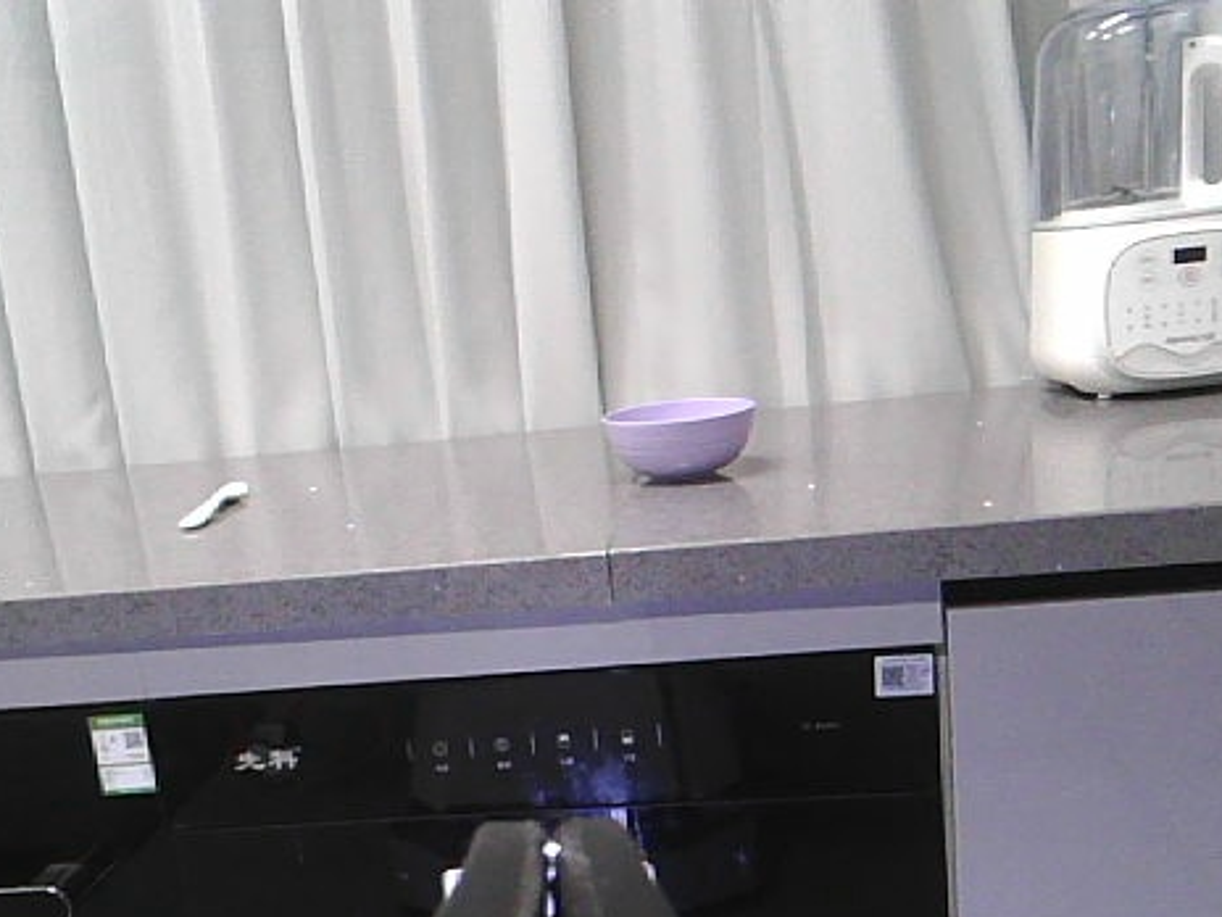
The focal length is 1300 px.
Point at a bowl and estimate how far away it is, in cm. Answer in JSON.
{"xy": [670, 441], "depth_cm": 108.1}
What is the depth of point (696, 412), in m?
1.189
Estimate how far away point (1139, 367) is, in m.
1.230
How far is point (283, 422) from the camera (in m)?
1.582
